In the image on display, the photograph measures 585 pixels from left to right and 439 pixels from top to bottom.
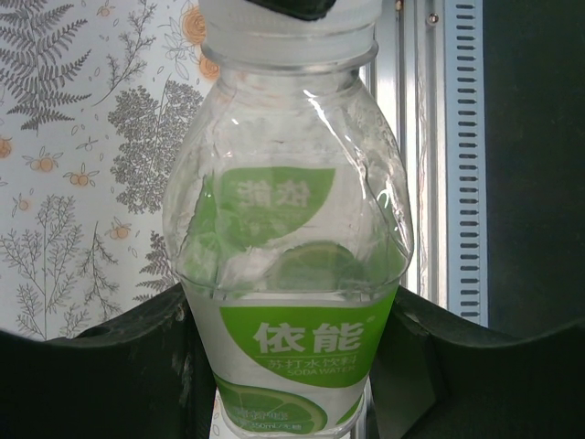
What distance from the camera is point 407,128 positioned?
13.84 inches

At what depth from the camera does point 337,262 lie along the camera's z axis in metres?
0.072

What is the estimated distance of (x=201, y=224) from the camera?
0.247 feet

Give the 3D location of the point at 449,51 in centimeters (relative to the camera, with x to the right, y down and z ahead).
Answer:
(16.1, -17.0, 35.7)

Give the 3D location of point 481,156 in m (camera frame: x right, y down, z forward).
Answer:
(0.191, -0.063, 0.354)

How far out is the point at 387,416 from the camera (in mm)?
97

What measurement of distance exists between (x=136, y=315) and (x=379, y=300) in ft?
0.193

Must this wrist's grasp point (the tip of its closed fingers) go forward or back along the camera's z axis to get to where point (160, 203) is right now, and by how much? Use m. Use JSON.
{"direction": "forward", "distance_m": 0.186}

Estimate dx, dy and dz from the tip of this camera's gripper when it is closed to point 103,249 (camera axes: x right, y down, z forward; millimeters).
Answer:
(-173, 8, 181)

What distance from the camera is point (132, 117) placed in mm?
338

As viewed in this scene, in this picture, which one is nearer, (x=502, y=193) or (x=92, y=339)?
(x=92, y=339)

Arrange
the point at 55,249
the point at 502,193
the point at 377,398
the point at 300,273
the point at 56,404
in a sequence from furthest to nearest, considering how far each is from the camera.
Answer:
the point at 502,193, the point at 55,249, the point at 377,398, the point at 300,273, the point at 56,404

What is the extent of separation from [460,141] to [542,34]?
14.4 centimetres

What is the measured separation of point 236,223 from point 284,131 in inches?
0.81

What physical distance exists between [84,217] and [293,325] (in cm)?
31.6

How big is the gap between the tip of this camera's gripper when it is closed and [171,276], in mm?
217

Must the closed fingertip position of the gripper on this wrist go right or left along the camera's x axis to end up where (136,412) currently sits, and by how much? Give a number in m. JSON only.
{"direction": "left", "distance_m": 0.030}

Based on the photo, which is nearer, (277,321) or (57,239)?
(277,321)

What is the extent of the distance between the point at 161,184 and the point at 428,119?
0.267 m

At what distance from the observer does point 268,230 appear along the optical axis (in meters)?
0.071

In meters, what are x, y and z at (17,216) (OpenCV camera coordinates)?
(-0.251, -0.004, 0.328)

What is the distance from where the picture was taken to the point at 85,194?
332 mm

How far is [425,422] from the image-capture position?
71 mm

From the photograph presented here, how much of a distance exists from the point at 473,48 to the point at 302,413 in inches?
15.29

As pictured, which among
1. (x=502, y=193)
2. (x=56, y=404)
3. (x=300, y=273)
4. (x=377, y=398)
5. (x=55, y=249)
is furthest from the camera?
(x=502, y=193)

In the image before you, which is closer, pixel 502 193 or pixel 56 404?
pixel 56 404

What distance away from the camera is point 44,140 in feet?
1.091
